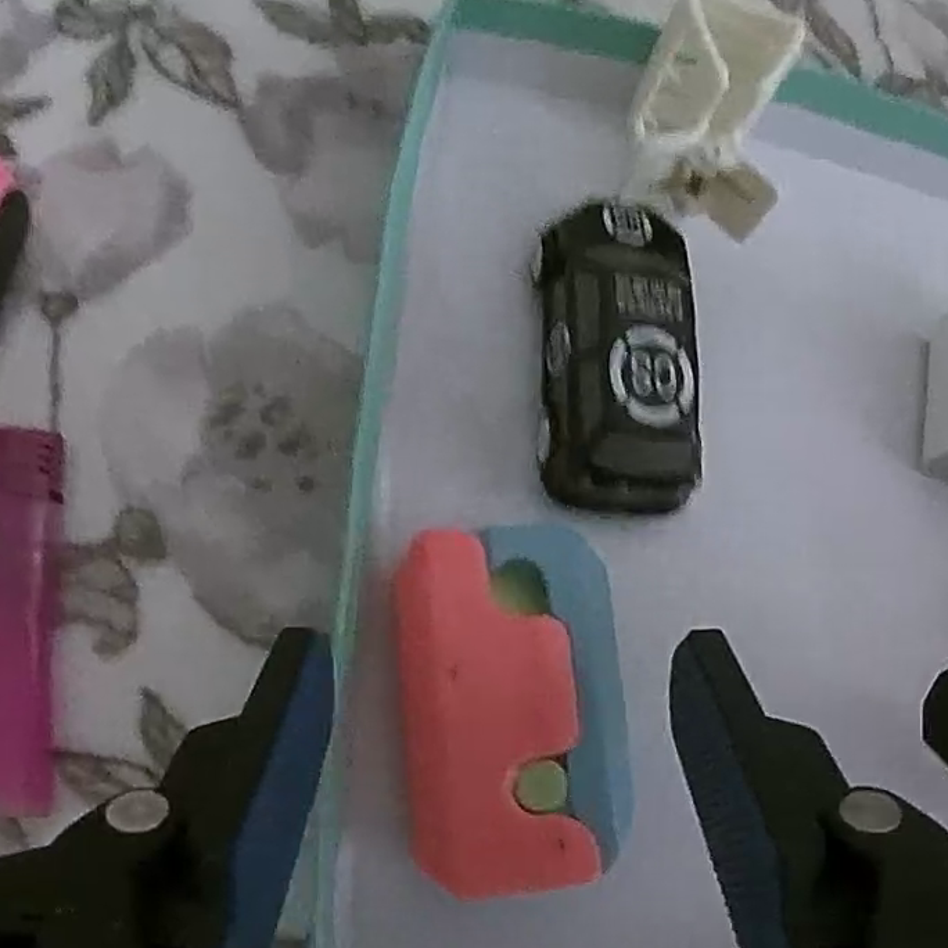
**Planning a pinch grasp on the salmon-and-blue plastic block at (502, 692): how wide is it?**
Around 4.2 cm

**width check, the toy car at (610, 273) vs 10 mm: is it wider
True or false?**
True

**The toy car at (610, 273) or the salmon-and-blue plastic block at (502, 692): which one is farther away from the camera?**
The toy car

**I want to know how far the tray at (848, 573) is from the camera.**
Around 19.3 cm

